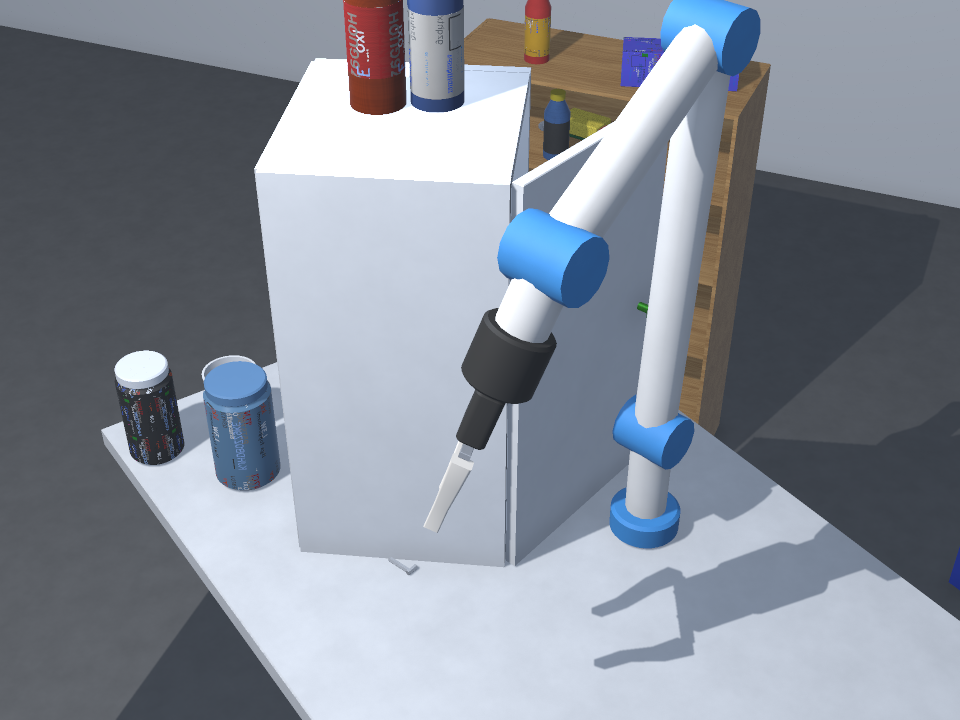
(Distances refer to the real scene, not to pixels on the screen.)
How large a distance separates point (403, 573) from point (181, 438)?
0.372 metres

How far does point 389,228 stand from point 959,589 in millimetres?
1801

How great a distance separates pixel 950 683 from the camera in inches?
53.37

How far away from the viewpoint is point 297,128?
1.291m

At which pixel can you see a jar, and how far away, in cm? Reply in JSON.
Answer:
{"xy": [241, 425], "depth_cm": 153.4}

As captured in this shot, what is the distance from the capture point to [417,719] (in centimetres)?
131.8

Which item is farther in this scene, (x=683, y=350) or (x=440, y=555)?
(x=440, y=555)

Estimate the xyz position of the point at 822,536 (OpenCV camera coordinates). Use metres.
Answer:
(0.416, 0.214, 1.536)

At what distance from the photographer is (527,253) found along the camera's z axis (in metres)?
1.041

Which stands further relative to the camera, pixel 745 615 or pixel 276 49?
pixel 276 49

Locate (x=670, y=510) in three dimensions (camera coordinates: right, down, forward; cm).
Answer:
(22.9, 18.1, 152.2)

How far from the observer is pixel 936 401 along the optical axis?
3.068m

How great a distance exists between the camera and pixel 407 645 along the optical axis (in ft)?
4.588

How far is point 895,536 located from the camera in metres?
2.694

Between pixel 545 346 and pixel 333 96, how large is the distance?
43.9 cm

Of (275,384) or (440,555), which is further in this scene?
(275,384)

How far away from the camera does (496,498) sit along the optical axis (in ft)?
4.694

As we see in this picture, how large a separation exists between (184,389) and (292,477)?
1742 millimetres
